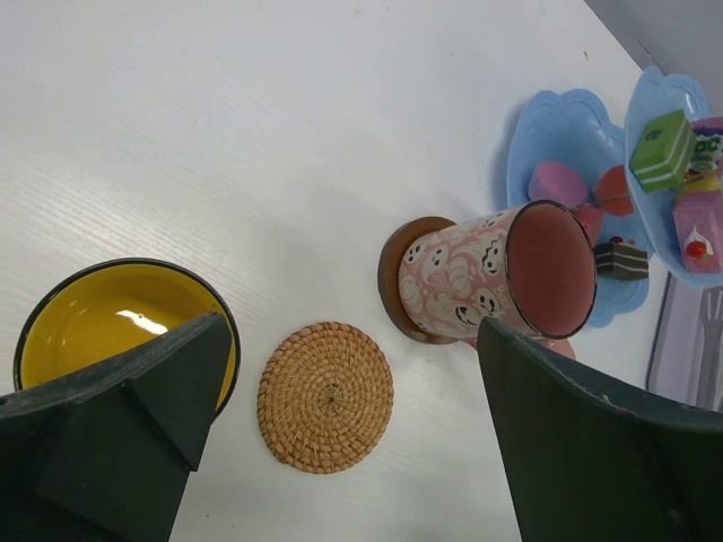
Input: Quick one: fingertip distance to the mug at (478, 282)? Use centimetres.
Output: 14.2
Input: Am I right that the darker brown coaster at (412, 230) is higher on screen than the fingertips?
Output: Yes.
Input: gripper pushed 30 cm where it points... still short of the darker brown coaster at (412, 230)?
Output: No.
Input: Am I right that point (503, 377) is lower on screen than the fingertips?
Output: Yes.
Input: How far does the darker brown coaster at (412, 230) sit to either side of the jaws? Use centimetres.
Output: right: 4.1
